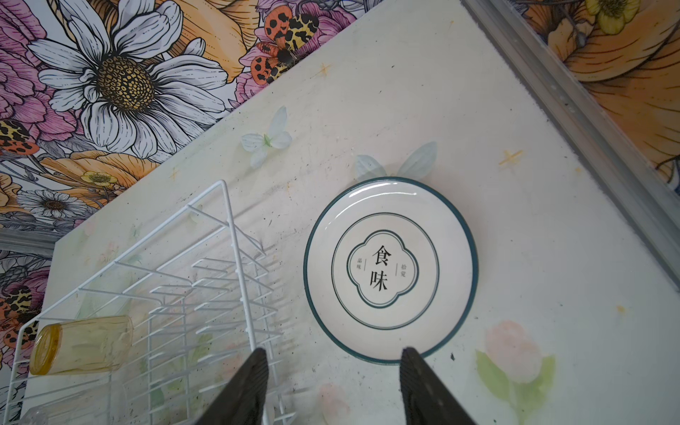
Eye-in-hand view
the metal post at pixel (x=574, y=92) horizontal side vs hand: right
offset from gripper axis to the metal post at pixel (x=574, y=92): right 28 cm / up 9 cm
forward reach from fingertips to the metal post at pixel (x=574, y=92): 25 cm
